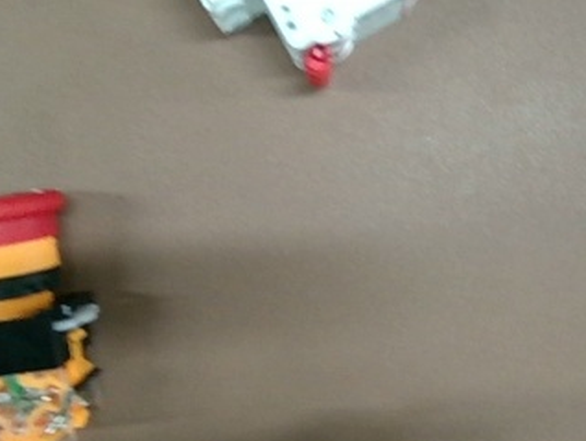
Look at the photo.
Is the spot at (281,2) at less than 170 mm from the camera? Answer: no
So how far away from us is the spot at (583,268) in this picture in millimeters? A rough figure will do. Answer: Looking through the camera, the spot at (583,268) is about 237 mm away.
I need to know if the spot at (58,301) is closer than 400 mm to the camera. Answer: yes
Which one is less deep in the scene, the spot at (328,344) or the spot at (317,17)? Answer: Between the spot at (328,344) and the spot at (317,17), the one more in the foreground is the spot at (317,17).
